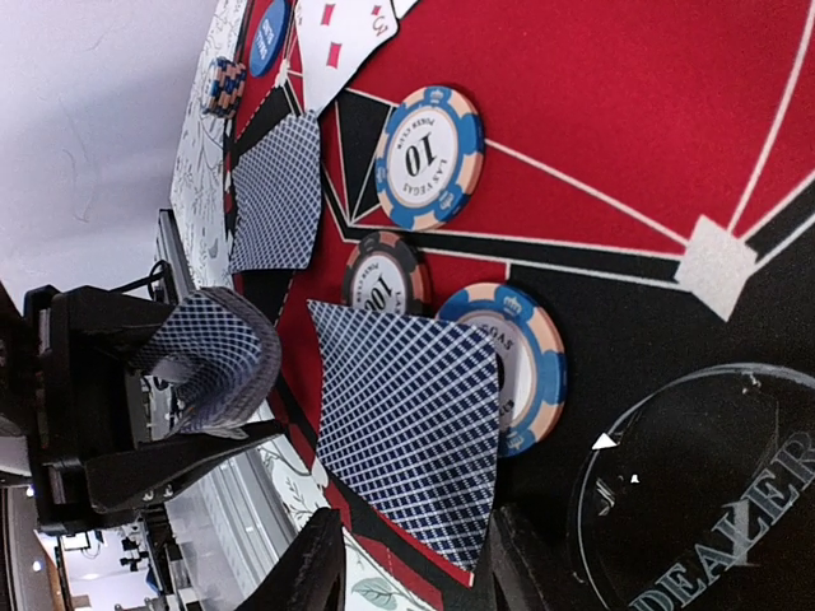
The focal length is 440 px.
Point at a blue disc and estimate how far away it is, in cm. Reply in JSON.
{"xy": [522, 330], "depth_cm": 8.7}
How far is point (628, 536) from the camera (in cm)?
6.6
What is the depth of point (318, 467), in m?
0.164
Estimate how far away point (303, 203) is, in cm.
16.4
